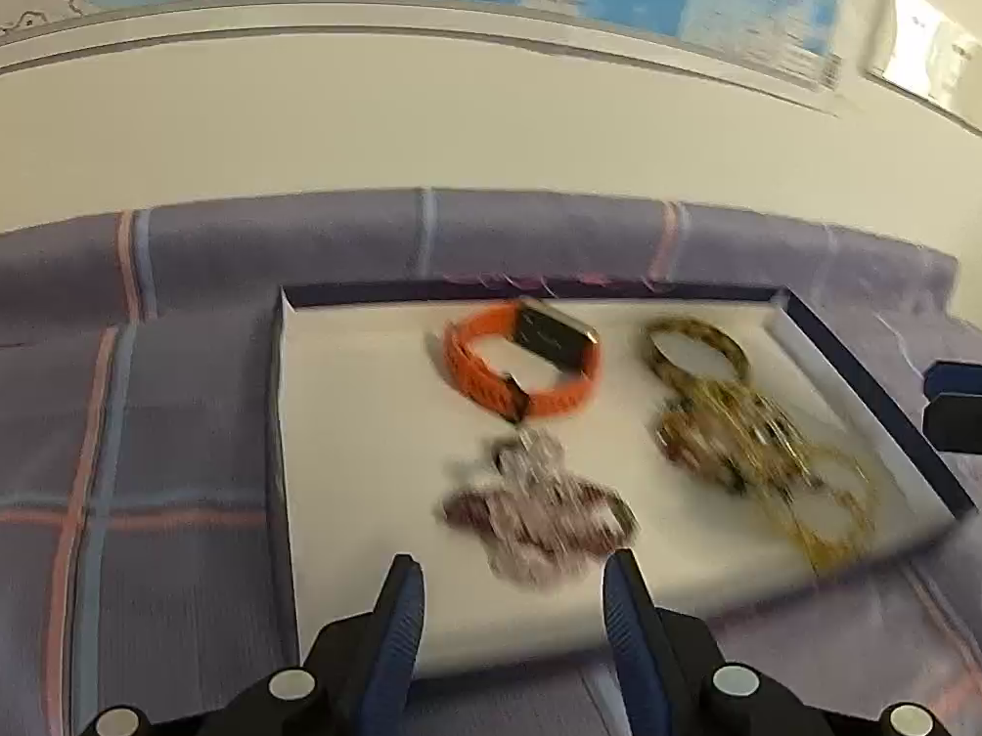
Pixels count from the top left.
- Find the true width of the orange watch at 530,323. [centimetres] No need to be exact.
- about 7 centimetres
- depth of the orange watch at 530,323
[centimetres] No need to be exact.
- about 29 centimetres
